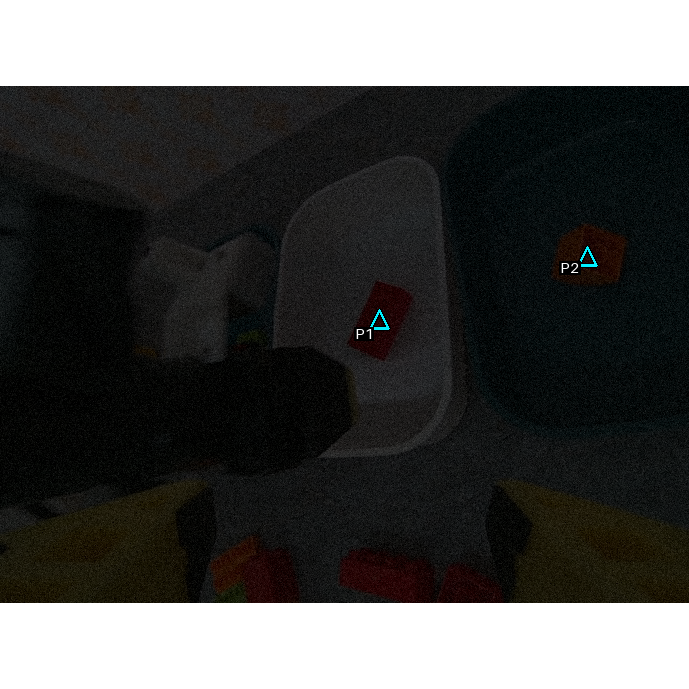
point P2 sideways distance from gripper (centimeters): right 16.1
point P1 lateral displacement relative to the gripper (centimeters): right 2.6
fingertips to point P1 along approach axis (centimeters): 26.9
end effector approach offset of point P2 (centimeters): 21.0
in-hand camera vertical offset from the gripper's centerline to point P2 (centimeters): up 0.1
